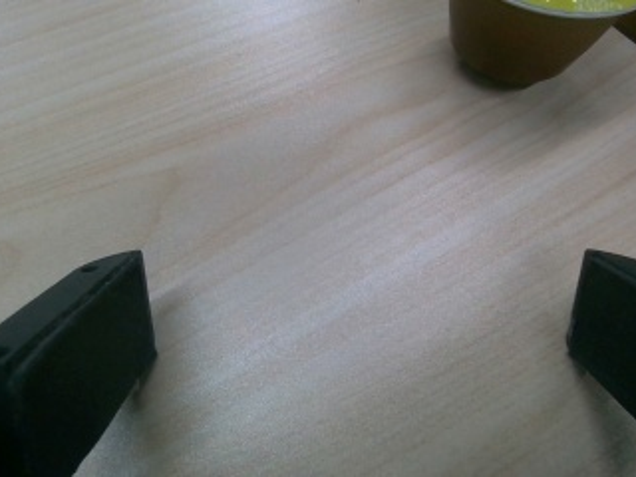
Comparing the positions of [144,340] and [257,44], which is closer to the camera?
[144,340]

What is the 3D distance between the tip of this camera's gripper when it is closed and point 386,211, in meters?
0.02

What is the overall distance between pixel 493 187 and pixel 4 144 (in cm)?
14.2

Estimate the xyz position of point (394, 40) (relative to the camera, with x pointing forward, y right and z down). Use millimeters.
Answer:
(144, 26, -66)

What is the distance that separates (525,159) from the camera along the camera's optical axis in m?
0.12

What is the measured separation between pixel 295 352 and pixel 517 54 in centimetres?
9.8

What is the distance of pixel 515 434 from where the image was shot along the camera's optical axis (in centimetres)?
9.2

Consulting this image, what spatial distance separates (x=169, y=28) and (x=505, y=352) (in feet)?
0.47

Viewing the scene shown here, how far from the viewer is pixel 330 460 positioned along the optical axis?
9.1 centimetres

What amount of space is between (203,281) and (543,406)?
0.08m

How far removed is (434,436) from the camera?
9.2 centimetres

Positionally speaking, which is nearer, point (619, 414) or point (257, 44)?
point (619, 414)

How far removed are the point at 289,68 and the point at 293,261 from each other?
0.07 meters

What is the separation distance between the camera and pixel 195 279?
10.8 cm

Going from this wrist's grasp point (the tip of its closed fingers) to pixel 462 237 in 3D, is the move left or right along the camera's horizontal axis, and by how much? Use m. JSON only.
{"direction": "right", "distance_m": 0.028}

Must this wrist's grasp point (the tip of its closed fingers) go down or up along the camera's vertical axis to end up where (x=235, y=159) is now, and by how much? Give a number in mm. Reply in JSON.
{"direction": "up", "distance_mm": 30}

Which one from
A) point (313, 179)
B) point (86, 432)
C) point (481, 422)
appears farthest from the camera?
point (313, 179)

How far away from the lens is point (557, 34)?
0.340 ft

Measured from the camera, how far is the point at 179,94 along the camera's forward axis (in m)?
0.13

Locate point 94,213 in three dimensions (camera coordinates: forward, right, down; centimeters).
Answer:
(11.6, -6.1, -0.7)

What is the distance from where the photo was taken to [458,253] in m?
0.11

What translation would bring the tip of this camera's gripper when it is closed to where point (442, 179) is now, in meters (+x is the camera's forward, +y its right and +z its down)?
(0.007, 0.025, -0.024)

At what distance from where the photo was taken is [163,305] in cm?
10.5

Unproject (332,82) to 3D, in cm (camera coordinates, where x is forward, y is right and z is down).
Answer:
(13.6, 0.5, -4.9)

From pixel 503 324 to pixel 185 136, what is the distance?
101 mm

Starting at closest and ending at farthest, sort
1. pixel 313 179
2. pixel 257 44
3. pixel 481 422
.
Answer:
pixel 481 422 → pixel 313 179 → pixel 257 44

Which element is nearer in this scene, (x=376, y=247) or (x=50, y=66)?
(x=376, y=247)
